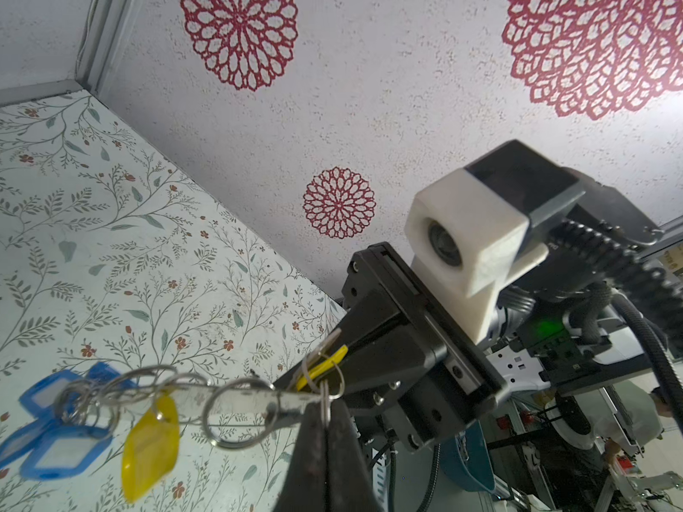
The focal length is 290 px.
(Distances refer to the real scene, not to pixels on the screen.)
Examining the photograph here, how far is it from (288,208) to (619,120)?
2.158ft

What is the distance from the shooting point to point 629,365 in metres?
0.37

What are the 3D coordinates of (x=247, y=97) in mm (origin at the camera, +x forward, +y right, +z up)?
(561, -191, 298)

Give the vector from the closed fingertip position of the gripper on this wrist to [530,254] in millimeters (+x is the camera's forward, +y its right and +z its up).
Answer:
(18, 78, 51)

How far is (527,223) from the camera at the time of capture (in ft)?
0.30

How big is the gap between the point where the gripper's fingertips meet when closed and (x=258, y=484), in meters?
0.40

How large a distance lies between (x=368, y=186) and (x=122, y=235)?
0.47 meters

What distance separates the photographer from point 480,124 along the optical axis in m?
0.56

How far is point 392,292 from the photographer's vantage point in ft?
0.52

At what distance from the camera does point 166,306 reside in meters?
0.42

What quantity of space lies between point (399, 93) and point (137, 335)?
567 millimetres

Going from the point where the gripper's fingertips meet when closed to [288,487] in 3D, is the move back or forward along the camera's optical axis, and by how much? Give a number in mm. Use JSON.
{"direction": "back", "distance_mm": 34}

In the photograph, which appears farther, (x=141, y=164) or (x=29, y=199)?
(x=141, y=164)

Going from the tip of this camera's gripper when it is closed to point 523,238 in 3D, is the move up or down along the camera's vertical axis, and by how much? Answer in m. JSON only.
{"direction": "up", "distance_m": 0.055}

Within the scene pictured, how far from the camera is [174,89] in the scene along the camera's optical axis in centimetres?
55.9

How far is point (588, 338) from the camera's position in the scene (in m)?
0.23

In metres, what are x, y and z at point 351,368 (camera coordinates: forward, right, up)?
(0.138, 0.004, -0.050)

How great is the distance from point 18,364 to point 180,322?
0.17m

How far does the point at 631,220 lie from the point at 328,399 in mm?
193

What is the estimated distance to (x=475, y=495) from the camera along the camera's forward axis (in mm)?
769

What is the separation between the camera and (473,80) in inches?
20.62

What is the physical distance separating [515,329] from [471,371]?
4.50 inches

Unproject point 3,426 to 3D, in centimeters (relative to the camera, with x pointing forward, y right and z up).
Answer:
(24.6, -31.3, -14.8)

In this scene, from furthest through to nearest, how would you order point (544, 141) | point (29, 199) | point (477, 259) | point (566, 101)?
point (544, 141) → point (566, 101) → point (29, 199) → point (477, 259)

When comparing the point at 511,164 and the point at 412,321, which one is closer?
the point at 511,164

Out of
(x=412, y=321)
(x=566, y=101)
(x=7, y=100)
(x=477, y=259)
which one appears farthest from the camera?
(x=566, y=101)
